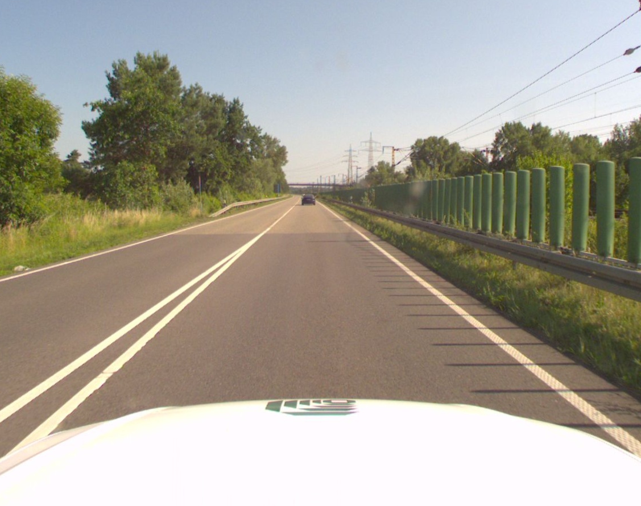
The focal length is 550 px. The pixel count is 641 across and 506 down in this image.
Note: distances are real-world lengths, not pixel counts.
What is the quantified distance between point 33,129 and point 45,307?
12132mm

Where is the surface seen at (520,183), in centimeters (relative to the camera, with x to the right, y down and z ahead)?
(350, -122, 971)

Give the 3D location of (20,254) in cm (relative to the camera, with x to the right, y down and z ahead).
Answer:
(-768, 2, 1393)

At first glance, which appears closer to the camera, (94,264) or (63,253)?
(94,264)

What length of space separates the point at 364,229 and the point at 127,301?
15129 millimetres

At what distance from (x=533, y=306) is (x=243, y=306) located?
12.2ft

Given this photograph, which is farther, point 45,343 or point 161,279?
point 161,279

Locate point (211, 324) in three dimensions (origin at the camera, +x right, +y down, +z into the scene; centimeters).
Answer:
(-129, 82, 661)

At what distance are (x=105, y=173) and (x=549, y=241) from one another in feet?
87.2

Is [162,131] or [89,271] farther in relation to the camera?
[162,131]

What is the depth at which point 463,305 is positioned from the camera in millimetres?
7637

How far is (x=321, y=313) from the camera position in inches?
283

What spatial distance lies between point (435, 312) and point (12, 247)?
12442 millimetres

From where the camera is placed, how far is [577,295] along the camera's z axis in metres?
7.29

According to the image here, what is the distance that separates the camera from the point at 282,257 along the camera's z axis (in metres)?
13.4

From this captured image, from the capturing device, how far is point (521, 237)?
976cm

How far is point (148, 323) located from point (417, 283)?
4.49m

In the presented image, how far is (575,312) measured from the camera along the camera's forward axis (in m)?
6.58

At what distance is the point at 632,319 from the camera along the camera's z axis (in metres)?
6.22

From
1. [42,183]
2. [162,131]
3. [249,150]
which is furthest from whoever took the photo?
[249,150]

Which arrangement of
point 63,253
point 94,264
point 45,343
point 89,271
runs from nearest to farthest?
point 45,343 → point 89,271 → point 94,264 → point 63,253

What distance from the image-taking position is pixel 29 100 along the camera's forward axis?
17328 millimetres

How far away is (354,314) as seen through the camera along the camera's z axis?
704cm
